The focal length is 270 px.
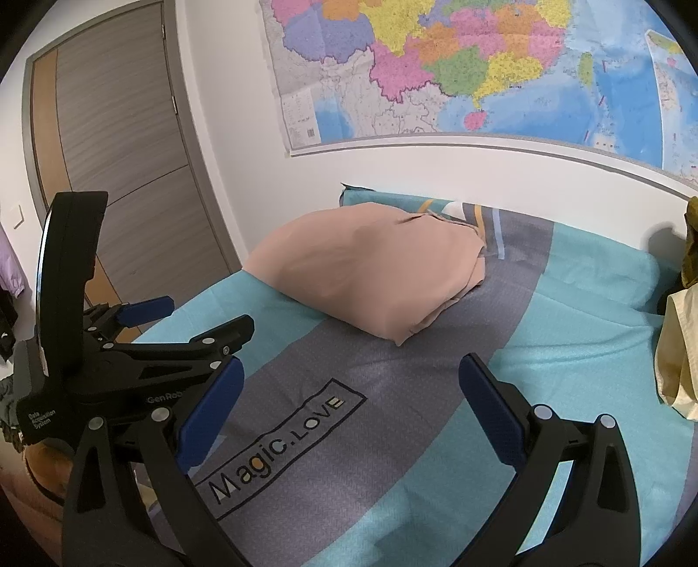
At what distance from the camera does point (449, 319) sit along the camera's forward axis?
24.7 centimetres

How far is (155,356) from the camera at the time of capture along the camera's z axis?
9.3 cm

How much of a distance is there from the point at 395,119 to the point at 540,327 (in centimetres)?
36.0

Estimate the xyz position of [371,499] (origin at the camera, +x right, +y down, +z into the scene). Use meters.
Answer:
(0.015, 0.137, 0.128)

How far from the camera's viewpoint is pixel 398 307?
24.5 centimetres

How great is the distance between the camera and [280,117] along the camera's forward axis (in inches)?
22.24

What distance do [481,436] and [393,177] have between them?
0.407 meters

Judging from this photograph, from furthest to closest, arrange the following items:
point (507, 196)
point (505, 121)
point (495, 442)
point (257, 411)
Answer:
point (507, 196)
point (505, 121)
point (257, 411)
point (495, 442)

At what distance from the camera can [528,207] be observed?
290 mm

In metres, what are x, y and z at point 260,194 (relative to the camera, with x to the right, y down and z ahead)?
(-0.293, -0.294, 0.838)

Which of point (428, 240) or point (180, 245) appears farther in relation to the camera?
point (180, 245)

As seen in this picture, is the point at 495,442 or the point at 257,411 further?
the point at 257,411

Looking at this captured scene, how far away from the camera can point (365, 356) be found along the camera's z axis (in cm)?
23.7

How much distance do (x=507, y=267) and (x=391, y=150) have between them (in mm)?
264

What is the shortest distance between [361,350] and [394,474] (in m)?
0.121

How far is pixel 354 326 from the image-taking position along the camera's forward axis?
25.6 centimetres

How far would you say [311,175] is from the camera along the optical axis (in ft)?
1.954
